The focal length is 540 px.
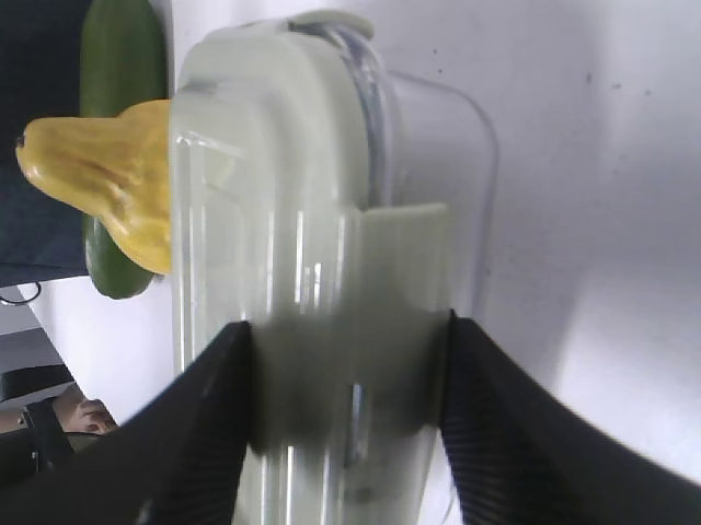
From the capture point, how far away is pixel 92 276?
1.007 ft

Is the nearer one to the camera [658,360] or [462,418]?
[462,418]

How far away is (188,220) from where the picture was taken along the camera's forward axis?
142mm

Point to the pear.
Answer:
(105, 175)

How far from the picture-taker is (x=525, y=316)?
0.479 ft

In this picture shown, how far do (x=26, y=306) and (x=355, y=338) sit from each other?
834mm

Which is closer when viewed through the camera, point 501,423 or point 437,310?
point 501,423

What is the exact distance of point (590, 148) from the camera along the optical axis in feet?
0.417

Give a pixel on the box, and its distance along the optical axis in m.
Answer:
(285, 198), 0.105 m

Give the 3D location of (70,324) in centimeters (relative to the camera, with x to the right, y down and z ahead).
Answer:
(-28.4, 8.2, 54.4)

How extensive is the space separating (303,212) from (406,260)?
2.2 cm

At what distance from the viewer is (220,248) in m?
0.130

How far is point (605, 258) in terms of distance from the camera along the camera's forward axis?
12.8 cm

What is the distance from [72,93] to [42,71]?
17 millimetres

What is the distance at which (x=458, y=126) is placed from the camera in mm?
152

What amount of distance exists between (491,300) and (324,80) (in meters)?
0.084

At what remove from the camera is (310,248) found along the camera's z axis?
0.102 metres

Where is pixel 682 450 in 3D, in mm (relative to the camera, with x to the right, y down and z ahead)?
(73, 46, 120)

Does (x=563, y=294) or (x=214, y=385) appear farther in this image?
(x=563, y=294)
